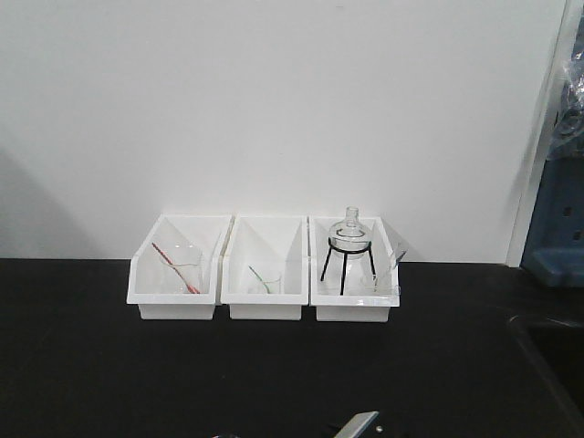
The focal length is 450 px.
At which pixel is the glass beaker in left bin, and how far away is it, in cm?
(187, 259), 98.2 cm
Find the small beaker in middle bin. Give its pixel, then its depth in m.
(263, 285), 0.900 m
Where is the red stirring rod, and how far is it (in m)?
(184, 281), 0.898 m
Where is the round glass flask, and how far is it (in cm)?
(350, 234), 82.6 cm
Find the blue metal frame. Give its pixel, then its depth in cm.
(553, 253), 94.6 cm
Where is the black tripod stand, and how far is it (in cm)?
(346, 252), 83.2 cm
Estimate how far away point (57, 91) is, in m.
0.871
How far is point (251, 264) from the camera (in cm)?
99.8
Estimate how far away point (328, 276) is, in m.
0.947
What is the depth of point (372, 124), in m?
0.885
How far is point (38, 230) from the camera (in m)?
0.994
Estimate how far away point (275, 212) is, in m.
0.969
